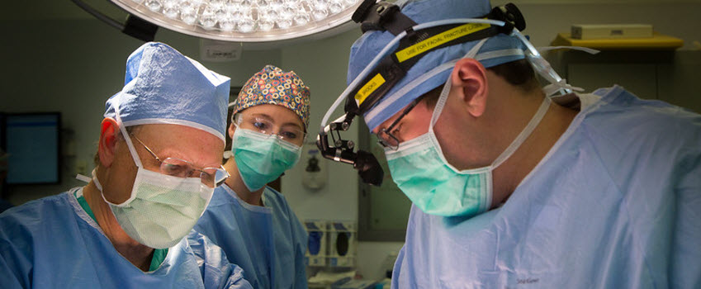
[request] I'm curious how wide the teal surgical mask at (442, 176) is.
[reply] 155 mm
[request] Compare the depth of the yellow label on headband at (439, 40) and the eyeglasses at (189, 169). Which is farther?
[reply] the eyeglasses
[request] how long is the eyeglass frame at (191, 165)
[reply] 144 mm
